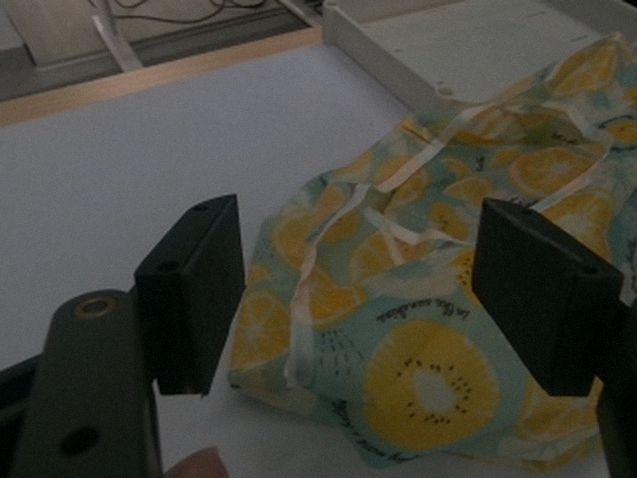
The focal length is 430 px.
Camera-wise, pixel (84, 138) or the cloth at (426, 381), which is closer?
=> The cloth at (426, 381)
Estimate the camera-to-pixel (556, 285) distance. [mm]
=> 79 mm
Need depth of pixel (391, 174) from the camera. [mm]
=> 249 mm
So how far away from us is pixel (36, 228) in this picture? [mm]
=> 275 mm
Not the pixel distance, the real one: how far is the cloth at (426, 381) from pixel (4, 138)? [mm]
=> 344 mm
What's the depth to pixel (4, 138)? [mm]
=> 322 mm
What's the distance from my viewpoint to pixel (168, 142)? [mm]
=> 332 mm
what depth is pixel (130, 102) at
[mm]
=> 358 mm
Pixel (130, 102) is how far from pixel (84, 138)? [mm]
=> 51 mm
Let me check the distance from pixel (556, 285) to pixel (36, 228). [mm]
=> 296 mm
